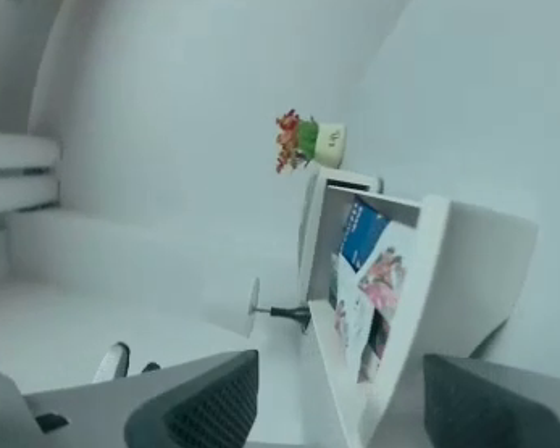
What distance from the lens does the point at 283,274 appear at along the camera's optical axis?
3.603 feet

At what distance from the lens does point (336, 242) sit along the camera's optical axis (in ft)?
1.019

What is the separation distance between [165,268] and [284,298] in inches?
23.59

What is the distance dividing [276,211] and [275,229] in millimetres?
96

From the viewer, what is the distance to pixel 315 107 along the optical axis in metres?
1.199

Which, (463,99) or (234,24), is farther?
(234,24)

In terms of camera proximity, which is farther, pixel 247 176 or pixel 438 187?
pixel 247 176

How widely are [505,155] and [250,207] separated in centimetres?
124.7

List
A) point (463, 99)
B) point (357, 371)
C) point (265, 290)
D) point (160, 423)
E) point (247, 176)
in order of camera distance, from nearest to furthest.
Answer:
1. point (160, 423)
2. point (463, 99)
3. point (357, 371)
4. point (265, 290)
5. point (247, 176)

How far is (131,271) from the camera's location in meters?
1.198

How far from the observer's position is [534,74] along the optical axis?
0.073 meters

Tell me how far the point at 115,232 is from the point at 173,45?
40.63 inches

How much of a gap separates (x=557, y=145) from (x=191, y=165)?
139.9cm

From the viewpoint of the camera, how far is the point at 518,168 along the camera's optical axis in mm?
87

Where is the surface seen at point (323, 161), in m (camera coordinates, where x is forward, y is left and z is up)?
(0.669, -0.118, 0.177)

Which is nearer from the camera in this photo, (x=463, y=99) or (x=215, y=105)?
(x=463, y=99)

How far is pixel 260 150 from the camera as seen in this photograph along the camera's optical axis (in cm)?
125.8

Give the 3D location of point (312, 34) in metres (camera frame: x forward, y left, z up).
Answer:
(1.130, -0.124, 1.023)

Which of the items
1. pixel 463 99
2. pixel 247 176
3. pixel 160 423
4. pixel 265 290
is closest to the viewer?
pixel 160 423

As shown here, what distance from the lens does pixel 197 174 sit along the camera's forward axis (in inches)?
51.31

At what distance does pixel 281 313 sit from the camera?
839mm

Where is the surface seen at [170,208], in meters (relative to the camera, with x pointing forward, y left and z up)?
(1.346, 0.608, 0.087)

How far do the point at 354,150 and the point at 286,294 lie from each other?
2.582 ft
